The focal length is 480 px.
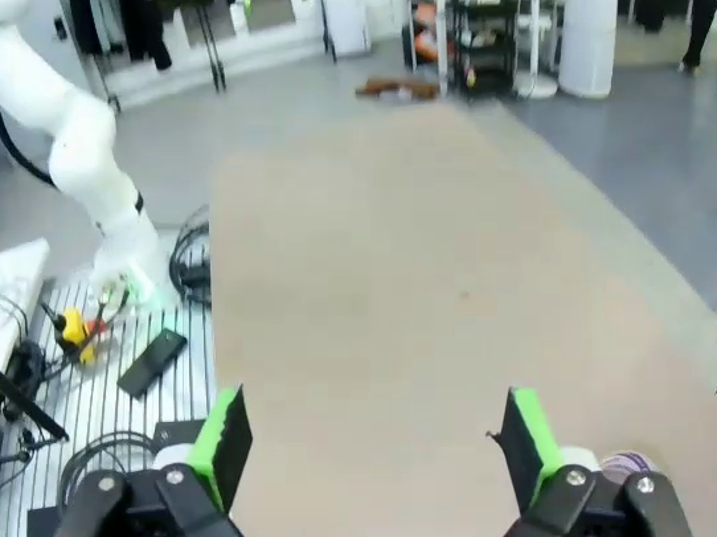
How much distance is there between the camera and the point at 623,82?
3178 millimetres

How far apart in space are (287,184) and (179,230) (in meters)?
0.356

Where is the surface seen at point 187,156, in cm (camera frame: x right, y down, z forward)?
(-113.7, -74.2, 294.0)

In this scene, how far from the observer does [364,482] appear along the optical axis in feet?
1.559

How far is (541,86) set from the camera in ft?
9.986

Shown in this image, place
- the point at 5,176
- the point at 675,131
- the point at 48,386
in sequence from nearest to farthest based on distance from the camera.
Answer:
the point at 48,386
the point at 675,131
the point at 5,176

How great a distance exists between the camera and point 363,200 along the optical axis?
83.7 cm

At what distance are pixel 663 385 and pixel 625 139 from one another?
2.611 meters

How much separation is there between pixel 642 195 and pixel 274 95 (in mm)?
2691

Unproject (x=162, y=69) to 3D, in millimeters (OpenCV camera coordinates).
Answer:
(-1664, -1689, 3526)

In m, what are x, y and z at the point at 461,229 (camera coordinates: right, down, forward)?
(0.165, -0.063, 0.747)

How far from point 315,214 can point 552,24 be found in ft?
10.212

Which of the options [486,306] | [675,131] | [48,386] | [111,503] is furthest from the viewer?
[675,131]

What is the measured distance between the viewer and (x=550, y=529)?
78 mm

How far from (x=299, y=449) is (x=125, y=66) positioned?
4131mm

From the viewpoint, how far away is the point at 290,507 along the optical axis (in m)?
0.461

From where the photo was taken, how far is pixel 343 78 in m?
3.554

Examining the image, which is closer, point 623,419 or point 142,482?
point 142,482

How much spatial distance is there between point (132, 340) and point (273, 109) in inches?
109.29

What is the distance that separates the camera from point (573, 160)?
242.8 centimetres

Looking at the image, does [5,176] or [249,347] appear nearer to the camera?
[249,347]

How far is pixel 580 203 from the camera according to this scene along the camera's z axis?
214.4 centimetres

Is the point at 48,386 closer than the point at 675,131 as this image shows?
Yes
